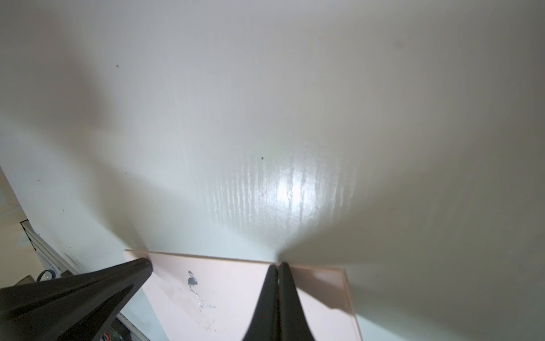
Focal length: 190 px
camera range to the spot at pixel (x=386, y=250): 7.0 cm
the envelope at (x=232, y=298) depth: 12.9 cm
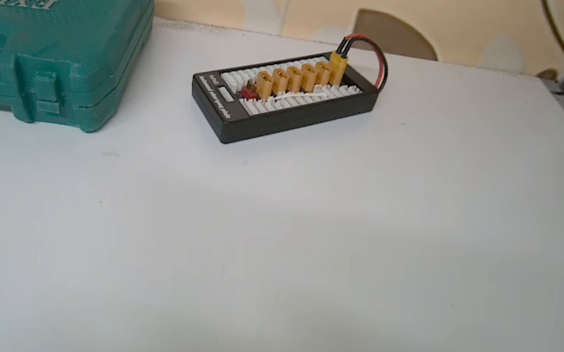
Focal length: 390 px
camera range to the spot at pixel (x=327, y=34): 45.2 cm
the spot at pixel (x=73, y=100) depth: 23.8 cm
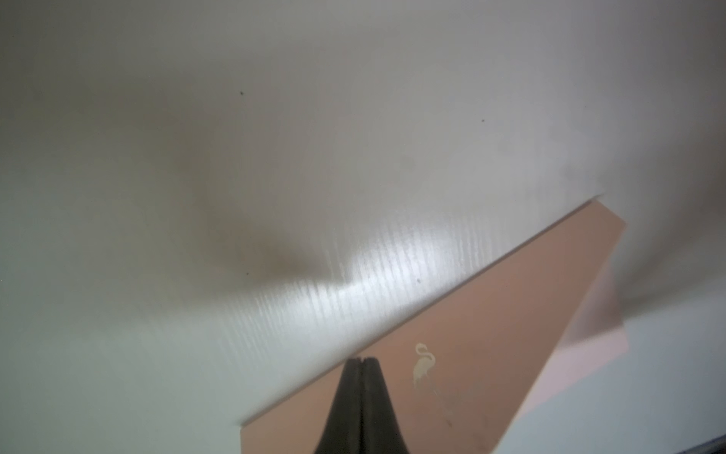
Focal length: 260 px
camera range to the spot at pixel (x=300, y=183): 11.0 cm
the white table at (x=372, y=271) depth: 12.8 cm
